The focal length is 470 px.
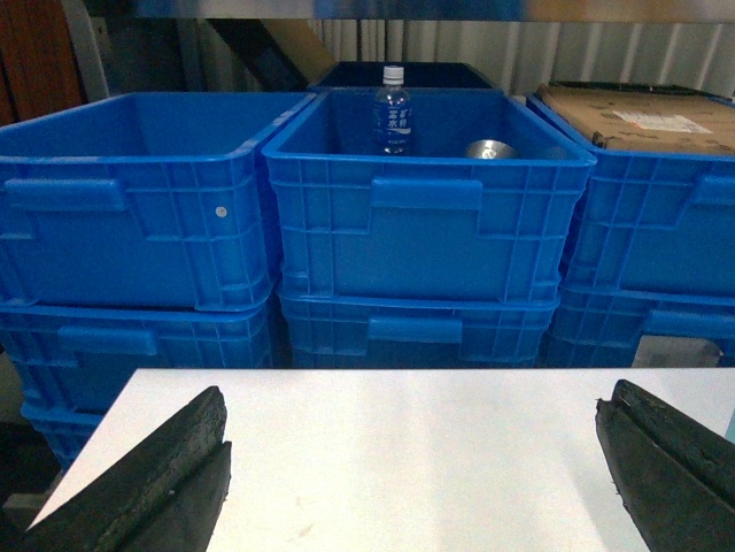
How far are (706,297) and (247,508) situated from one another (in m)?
0.53

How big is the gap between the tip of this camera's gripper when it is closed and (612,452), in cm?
4.5

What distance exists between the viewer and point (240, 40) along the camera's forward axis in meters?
1.12

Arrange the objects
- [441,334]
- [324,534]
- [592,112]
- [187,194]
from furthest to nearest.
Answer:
[592,112]
[441,334]
[187,194]
[324,534]

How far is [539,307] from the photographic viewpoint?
1.633ft

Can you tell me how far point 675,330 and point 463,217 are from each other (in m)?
0.30

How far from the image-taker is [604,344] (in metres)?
0.57

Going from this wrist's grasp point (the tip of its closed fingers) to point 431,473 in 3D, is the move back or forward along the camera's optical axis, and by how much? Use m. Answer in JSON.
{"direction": "forward", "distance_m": 0.280}

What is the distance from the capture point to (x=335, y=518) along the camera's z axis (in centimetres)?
34.6

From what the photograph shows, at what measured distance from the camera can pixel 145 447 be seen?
0.08m

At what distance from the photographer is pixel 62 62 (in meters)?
0.76

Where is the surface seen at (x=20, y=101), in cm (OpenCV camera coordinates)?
(-55.4, -29.0, 72.0)

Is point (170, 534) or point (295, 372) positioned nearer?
point (170, 534)

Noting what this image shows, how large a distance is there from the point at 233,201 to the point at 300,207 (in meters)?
0.07

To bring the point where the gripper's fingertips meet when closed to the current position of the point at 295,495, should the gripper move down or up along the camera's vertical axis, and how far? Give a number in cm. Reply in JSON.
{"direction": "down", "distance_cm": 13.9}

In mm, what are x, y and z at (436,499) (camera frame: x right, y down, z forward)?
(46, 164, 360)

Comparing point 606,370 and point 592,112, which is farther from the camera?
point 592,112

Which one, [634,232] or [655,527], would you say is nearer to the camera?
[655,527]

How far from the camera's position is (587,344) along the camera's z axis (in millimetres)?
571

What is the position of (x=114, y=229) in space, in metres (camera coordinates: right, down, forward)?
(-0.246, -0.055, 0.433)

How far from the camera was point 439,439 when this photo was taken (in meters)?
0.41

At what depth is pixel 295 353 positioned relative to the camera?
558 millimetres

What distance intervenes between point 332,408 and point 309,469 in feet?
0.23

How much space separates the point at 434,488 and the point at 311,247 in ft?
0.84

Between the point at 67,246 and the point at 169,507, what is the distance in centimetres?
46.1

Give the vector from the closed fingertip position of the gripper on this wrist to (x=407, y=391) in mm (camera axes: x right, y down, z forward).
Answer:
(20, 80, 361)

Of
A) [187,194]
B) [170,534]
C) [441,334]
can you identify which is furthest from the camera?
[441,334]
